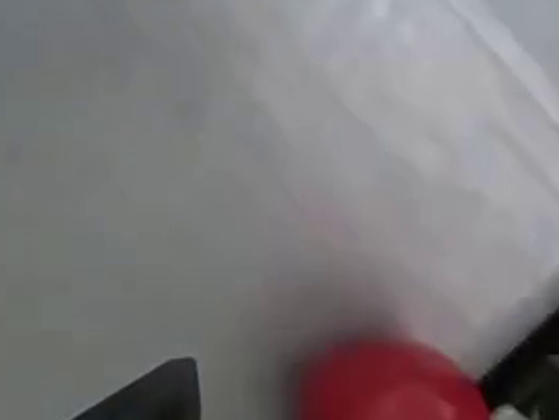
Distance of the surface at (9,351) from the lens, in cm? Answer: About 22.4 cm
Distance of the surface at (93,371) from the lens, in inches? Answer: About 9.3 in
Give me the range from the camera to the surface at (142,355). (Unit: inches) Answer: About 9.3 in
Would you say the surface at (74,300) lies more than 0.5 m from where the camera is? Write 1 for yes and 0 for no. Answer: 0
